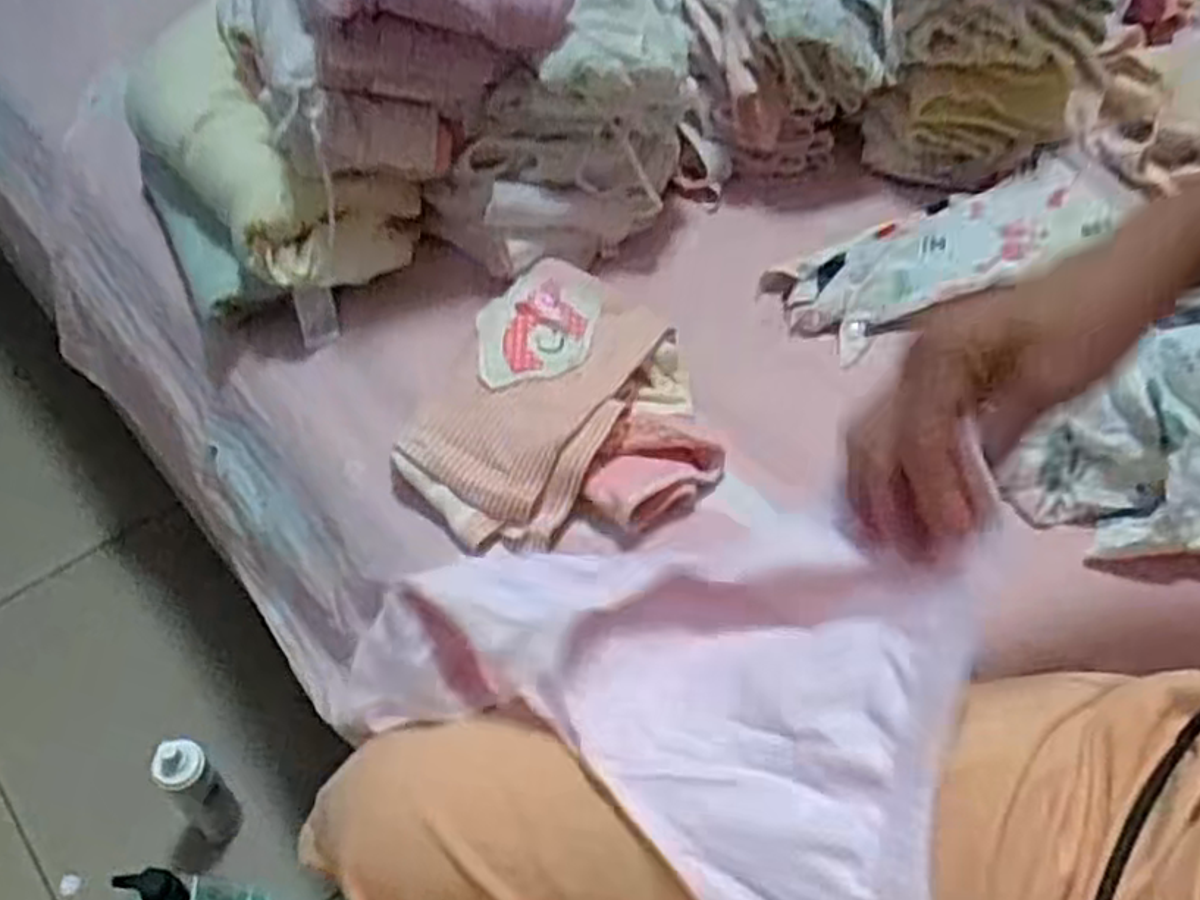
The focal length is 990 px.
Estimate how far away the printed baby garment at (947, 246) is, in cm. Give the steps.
Edges: (788, 326), (1124, 186)
Actual size ≈ 23.2 cm
Apparent size = √((1124 − 788)² + (326 − 186)²) = 364 px
Distance from the camera = focal length × actual size ÷ apparent size = 990 × 23.2 ÷ 364 = 63.1 cm
